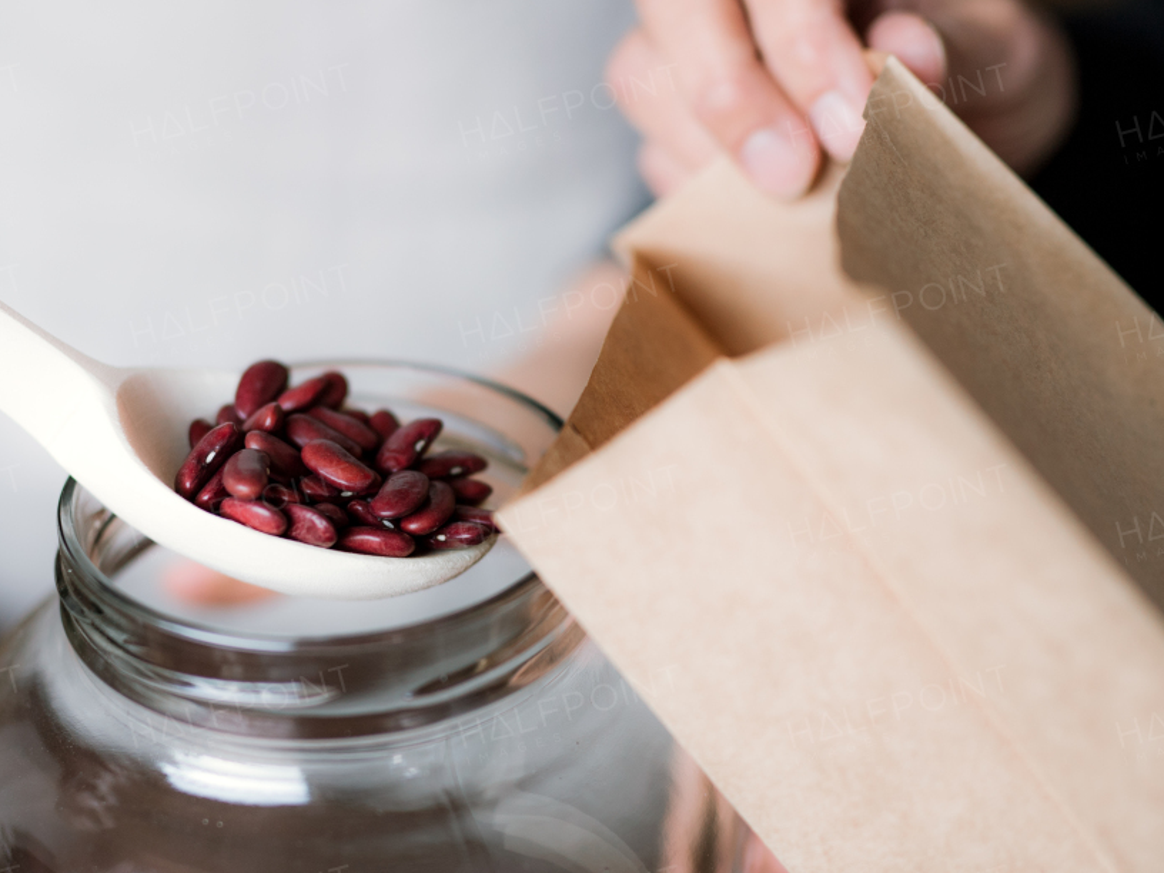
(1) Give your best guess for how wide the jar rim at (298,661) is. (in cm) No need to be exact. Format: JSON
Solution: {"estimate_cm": 9}
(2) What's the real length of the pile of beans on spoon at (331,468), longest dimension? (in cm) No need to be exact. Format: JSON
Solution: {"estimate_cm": 6}
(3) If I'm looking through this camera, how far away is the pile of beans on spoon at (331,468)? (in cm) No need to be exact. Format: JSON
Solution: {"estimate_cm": 36}
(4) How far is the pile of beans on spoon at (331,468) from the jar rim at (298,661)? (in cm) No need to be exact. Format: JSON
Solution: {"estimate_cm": 5}
